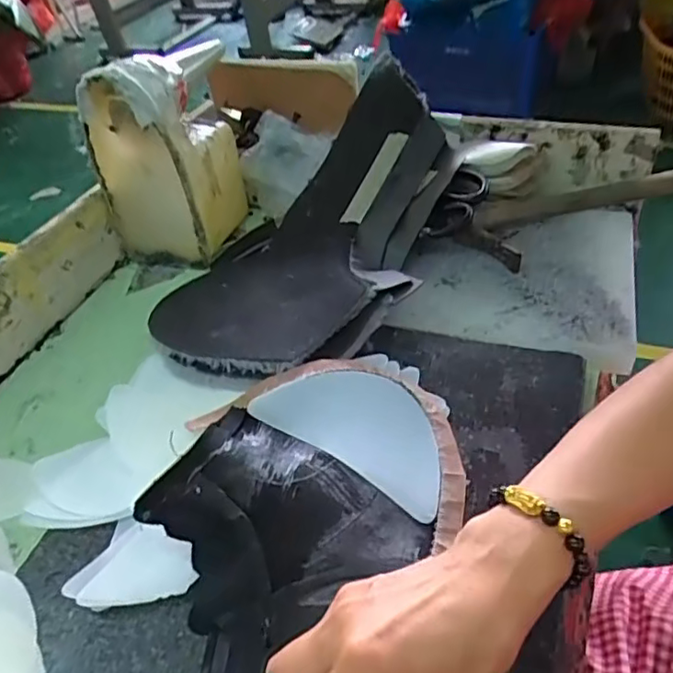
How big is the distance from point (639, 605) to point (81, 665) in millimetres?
383

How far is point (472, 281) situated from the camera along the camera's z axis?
0.542 metres

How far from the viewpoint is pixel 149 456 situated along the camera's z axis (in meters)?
0.432

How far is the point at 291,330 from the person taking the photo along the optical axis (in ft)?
1.595

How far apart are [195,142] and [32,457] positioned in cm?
33.2

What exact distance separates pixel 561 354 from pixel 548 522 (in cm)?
22.0

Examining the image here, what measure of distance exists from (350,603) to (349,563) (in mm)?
87

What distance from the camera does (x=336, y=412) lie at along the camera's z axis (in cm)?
43.1

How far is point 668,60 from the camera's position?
2349 mm

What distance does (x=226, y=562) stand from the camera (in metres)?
0.350

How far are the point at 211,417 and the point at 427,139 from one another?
0.355m

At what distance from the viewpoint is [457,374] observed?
1.527ft

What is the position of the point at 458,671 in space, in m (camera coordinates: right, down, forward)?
(0.051, 0.140, 0.250)

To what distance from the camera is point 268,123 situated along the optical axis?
660 mm

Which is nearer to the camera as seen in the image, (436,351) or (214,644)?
(214,644)

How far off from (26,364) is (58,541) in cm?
23.9

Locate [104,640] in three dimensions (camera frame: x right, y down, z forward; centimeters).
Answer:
(-13.8, 18.0, 35.4)

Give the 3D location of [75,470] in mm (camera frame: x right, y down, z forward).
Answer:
(-195, 100, 445)

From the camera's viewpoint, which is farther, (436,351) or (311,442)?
(436,351)

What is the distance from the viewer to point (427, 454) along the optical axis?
1.340ft

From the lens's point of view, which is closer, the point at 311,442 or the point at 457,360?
the point at 311,442

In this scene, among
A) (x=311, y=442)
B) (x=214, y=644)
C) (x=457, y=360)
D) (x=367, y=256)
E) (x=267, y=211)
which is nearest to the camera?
(x=214, y=644)

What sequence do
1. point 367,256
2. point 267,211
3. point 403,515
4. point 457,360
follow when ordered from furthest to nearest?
1. point 267,211
2. point 367,256
3. point 457,360
4. point 403,515
